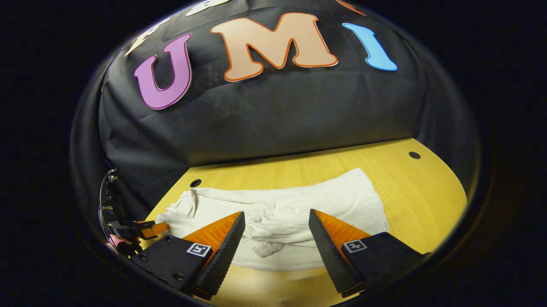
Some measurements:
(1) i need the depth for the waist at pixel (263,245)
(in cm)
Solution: Roughly 19.6 centimeters
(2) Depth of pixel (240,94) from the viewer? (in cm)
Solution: Roughly 37.7 centimeters
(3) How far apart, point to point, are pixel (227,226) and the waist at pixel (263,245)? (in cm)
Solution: Roughly 13.7 centimeters
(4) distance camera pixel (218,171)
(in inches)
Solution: Roughly 21.1 inches
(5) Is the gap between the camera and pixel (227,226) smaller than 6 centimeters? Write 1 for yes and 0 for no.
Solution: 0
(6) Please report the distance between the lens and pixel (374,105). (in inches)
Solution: Roughly 14.2 inches
